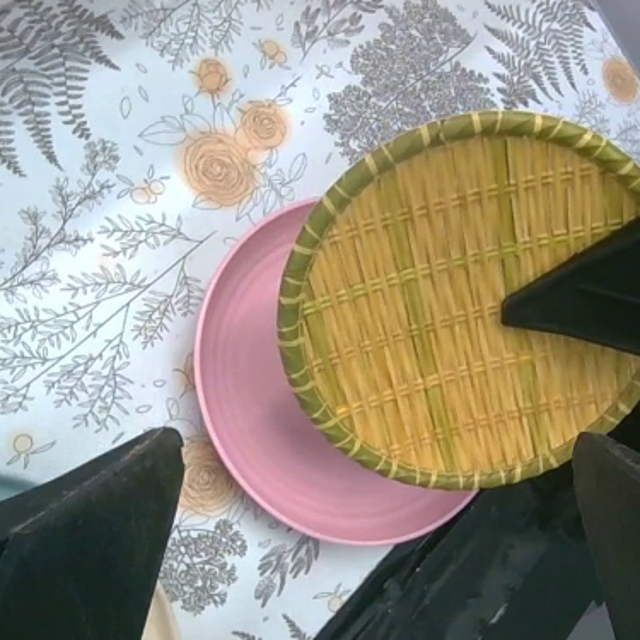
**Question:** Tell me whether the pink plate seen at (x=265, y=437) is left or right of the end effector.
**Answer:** left

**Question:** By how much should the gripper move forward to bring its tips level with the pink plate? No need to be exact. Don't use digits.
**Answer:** twelve centimetres

